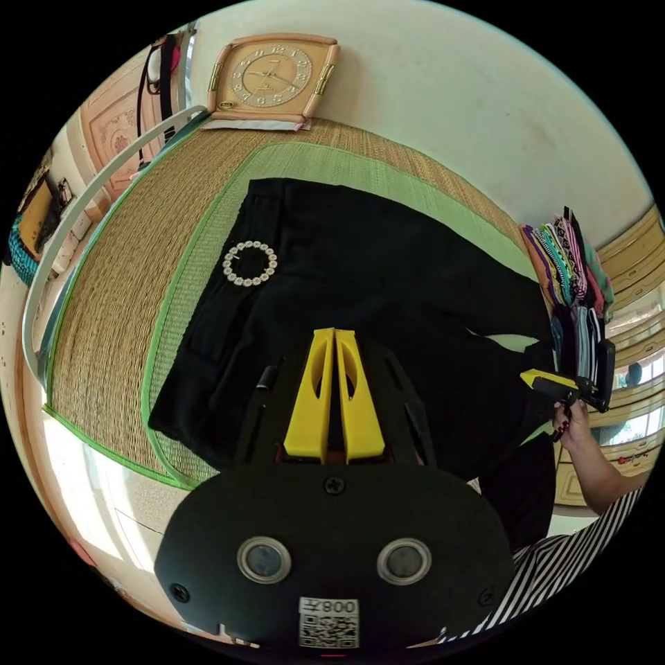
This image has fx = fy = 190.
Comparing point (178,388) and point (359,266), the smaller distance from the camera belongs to point (178,388).
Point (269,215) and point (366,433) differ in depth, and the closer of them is point (366,433).
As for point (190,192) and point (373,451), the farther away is point (190,192).
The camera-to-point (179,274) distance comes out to 0.229 m.
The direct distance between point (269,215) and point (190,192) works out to 0.215 m.
